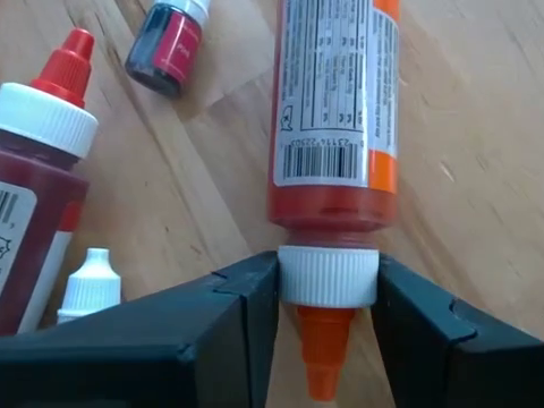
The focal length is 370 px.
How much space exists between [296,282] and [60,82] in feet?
0.319

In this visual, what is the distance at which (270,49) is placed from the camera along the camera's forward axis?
0.433 ft

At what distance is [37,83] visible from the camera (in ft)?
0.382

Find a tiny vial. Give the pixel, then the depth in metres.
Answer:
(168,41), 0.121 metres

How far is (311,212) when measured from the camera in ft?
0.283

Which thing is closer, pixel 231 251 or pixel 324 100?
pixel 324 100

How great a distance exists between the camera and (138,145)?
0.134 meters

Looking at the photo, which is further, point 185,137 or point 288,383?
point 185,137

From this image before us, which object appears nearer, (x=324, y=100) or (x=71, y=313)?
(x=324, y=100)

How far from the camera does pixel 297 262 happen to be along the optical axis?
0.287 ft

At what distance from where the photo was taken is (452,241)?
0.109 metres

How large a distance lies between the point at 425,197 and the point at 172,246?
0.084 m

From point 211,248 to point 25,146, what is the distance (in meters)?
0.061

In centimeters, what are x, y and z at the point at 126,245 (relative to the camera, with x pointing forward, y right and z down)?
(12.9, -5.0, 1.4)

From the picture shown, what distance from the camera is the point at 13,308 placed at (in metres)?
0.106

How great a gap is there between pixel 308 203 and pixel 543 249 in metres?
0.076

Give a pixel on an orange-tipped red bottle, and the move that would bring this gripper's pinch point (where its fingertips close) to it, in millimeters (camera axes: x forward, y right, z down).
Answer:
(332, 113), offset (-22, -3, -40)

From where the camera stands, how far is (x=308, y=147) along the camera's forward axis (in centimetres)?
8.7

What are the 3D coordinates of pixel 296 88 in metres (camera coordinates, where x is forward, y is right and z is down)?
(0.090, 0.006, -0.028)
